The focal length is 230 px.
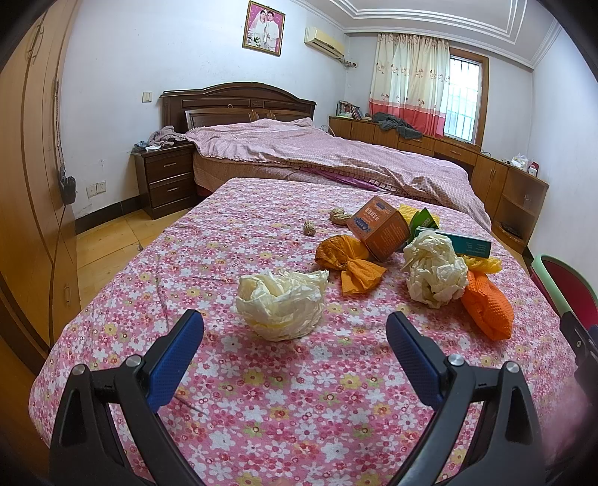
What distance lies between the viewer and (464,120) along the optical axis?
2.35 m

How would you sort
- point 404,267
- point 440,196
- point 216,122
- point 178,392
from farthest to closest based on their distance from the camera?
point 216,122 > point 440,196 > point 404,267 > point 178,392

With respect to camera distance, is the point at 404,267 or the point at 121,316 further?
the point at 404,267

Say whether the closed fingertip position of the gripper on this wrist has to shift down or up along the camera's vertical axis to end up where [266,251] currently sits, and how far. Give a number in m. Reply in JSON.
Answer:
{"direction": "up", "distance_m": 0.031}

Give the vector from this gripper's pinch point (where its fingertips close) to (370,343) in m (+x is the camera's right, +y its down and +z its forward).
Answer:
(0.054, 0.034, 0.019)

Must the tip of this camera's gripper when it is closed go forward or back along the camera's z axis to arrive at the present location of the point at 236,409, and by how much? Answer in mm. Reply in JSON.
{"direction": "back", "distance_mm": 25}

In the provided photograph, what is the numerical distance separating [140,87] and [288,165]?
145.4cm

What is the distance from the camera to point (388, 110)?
2854 millimetres

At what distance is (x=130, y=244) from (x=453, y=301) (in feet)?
5.20

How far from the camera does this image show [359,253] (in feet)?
0.74

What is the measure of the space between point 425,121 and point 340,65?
1664 millimetres

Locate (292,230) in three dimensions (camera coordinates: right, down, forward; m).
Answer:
(-0.005, -0.021, 0.292)

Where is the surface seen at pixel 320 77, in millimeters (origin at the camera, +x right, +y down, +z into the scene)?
(361, -2472, 2684)

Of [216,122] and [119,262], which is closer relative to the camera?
[119,262]

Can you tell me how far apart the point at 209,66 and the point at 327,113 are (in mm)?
2145

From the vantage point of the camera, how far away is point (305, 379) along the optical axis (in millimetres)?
127

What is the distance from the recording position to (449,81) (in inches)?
81.36

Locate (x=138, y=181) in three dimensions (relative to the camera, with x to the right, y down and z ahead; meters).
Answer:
(-1.279, -0.535, 1.486)

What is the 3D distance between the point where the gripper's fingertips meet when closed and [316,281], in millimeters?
40

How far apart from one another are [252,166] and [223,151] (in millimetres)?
354

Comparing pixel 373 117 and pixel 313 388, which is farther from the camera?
pixel 373 117

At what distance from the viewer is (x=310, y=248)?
0.25 metres

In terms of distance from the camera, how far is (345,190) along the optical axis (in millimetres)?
460

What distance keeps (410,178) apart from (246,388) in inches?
35.88

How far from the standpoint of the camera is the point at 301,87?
251.0cm

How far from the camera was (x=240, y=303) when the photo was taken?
0.417ft

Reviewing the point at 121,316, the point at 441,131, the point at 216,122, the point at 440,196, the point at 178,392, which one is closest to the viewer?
the point at 178,392
